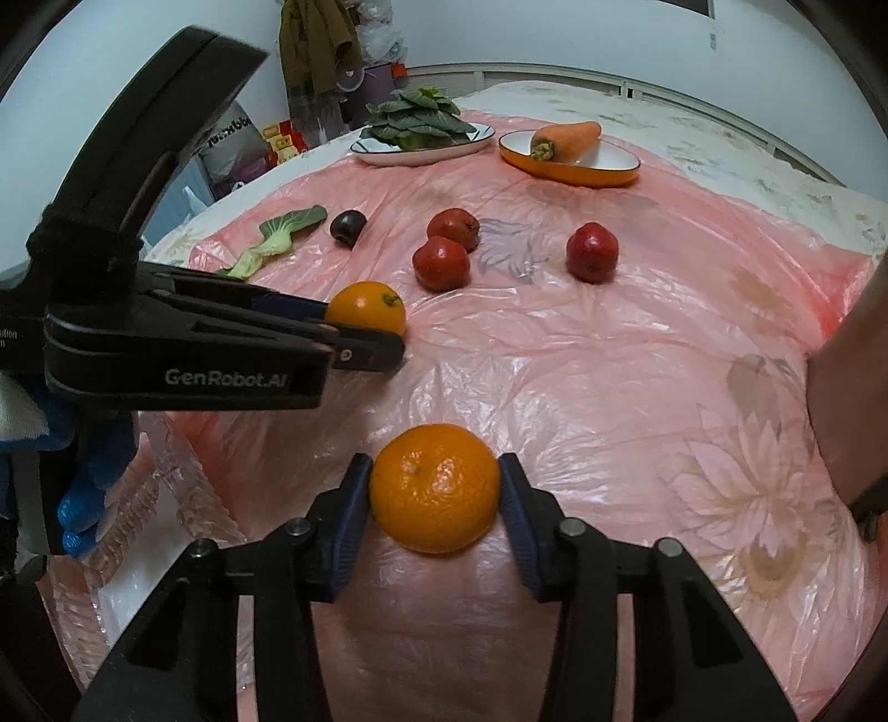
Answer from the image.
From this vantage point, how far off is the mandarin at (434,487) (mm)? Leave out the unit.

99

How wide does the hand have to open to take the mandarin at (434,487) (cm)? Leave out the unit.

4.2

